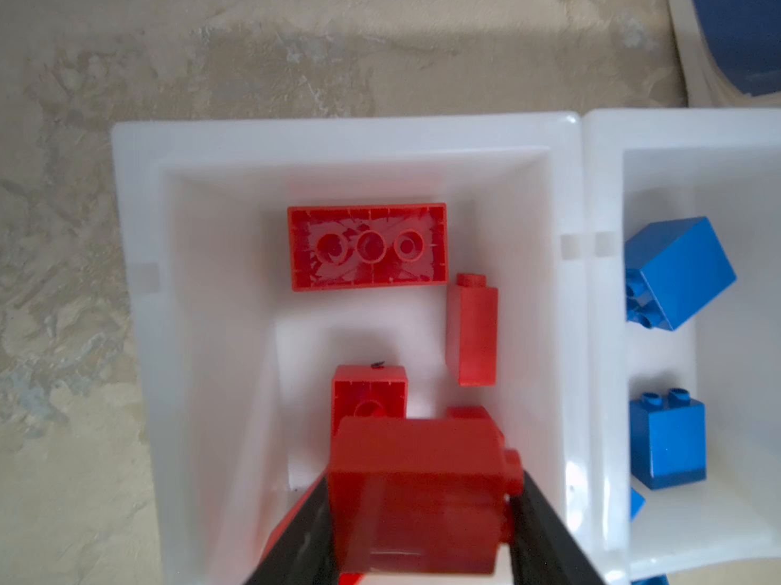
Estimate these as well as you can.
The red lego at 356,246 is at a depth of 14.7 cm.
From one end to the other, the red lego at 356,246 is roughly 6.5 cm.
